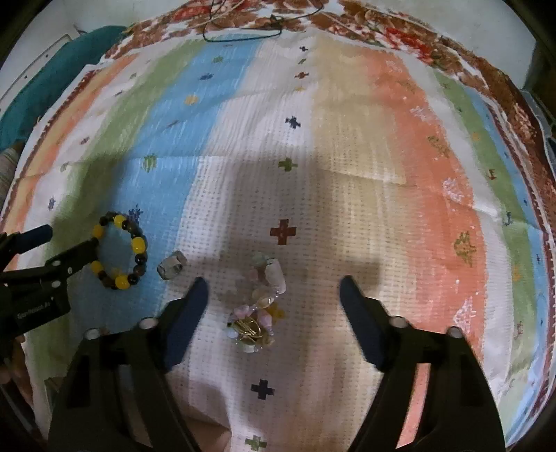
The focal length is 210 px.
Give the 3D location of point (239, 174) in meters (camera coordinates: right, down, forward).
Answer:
(-0.031, -0.044, 0.172)

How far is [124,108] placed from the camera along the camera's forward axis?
0.226 metres

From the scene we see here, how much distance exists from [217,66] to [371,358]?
377 millimetres

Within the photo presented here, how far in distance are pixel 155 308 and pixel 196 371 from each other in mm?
55

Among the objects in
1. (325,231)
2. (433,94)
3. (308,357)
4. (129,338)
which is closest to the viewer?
(129,338)

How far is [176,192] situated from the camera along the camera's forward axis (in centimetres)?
16.8

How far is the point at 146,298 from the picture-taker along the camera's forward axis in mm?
137

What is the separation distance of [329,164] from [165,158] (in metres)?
0.156

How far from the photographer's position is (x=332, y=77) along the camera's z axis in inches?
9.34

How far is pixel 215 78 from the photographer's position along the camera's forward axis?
9.36 inches

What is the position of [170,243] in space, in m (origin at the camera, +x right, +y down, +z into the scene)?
(-0.083, 0.012, 0.152)

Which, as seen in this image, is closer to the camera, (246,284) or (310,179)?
(246,284)

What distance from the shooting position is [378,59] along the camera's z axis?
0.282 m

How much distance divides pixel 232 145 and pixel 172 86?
184 mm

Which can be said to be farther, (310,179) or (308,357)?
(310,179)

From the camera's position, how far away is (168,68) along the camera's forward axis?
263 mm

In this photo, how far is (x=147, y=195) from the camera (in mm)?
169
